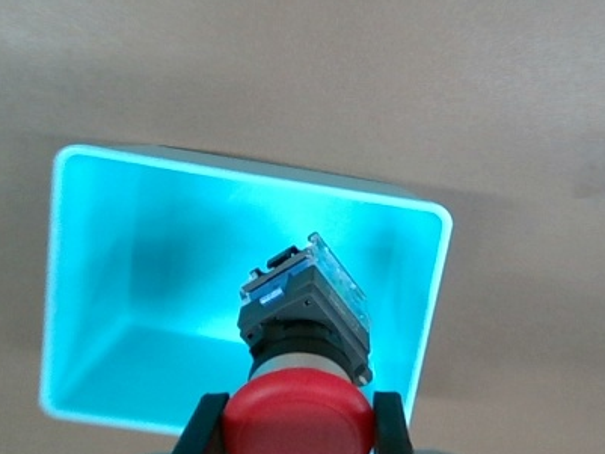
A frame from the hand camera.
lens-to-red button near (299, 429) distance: 142 millimetres
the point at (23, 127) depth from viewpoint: 279 millimetres
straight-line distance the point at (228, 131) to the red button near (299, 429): 166 millimetres
